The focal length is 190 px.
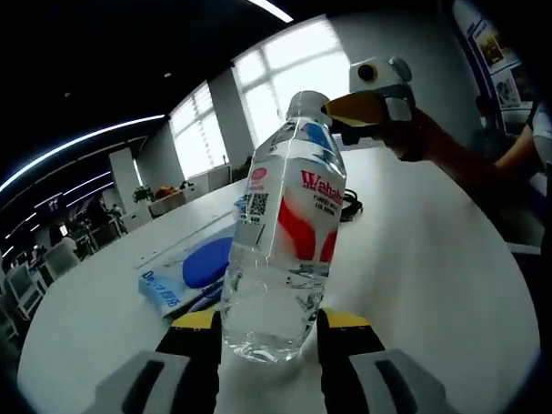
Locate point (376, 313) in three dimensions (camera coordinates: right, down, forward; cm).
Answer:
(7.6, 7.8, 11.4)

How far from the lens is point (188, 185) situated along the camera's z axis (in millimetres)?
3278

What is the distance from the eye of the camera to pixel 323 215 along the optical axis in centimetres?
8.9

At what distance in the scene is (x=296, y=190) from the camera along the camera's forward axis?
0.087m

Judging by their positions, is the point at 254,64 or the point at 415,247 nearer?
the point at 415,247

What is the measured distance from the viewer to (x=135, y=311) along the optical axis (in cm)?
17.3

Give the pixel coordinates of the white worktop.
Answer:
[441, 264]

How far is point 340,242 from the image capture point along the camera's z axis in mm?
230

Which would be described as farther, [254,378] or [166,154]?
[166,154]

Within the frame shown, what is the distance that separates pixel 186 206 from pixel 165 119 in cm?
447.2

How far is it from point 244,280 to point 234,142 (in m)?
3.335

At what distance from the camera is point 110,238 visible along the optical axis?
1757mm

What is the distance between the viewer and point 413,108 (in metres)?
0.161

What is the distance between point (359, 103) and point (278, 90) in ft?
9.328

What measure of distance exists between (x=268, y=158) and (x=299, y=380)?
13.2 cm

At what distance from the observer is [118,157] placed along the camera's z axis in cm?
380.1

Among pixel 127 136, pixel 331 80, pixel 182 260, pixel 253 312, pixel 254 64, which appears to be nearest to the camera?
pixel 253 312

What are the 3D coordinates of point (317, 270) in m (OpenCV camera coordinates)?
(0.019, 0.029, 0.082)
